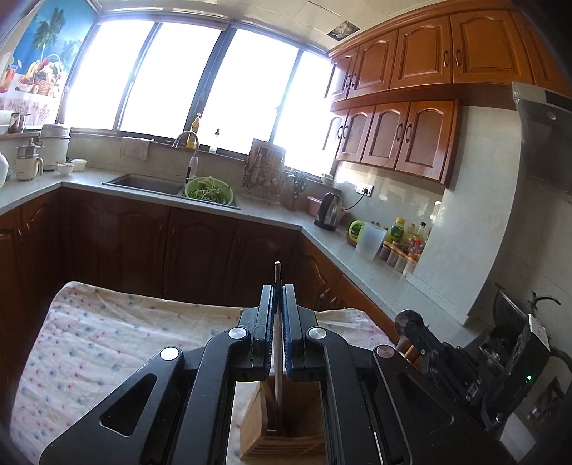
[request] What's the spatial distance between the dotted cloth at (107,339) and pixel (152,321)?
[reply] The dotted cloth at (107,339) and pixel (152,321) sit about 10.4 cm from each other.
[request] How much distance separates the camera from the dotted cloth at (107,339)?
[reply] The distance between the lens and the dotted cloth at (107,339) is 26.8 cm.
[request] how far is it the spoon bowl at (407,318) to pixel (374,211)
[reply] The Euclidean distance from the spoon bowl at (407,318) to pixel (374,211) measures 139.4 cm.
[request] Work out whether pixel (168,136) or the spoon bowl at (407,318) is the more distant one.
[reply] Of pixel (168,136) and the spoon bowl at (407,318), the more distant from the viewpoint is pixel (168,136).
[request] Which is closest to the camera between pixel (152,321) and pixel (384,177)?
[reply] Pixel (152,321) and pixel (384,177) differ in depth, and the closer of them is pixel (152,321).
